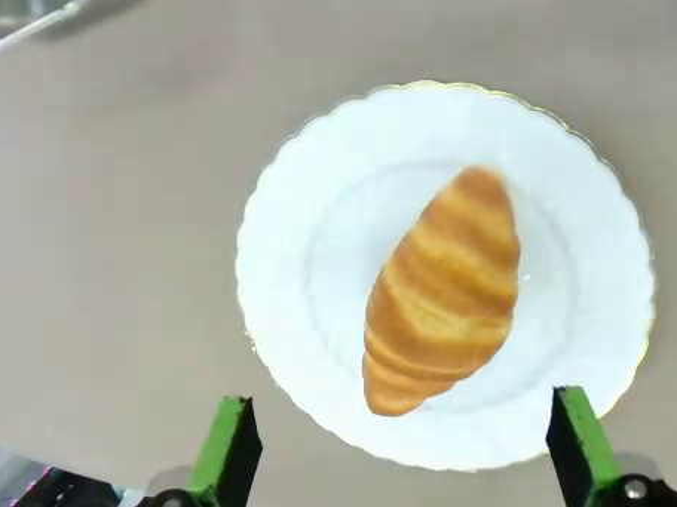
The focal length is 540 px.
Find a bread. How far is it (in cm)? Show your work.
Pixel: (441, 288)
Edge pixels: (371, 288), (517, 296)
Size in the image = √((517 − 371)² + (296 − 288)²) = 146 px
Real size ≈ 6.8 cm
Distance from the camera = focal length × real size ÷ size in the image = 540 × 6.8 ÷ 146 = 25.2 cm
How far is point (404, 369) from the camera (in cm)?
25.7
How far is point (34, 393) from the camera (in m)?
0.426
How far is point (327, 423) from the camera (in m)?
0.319
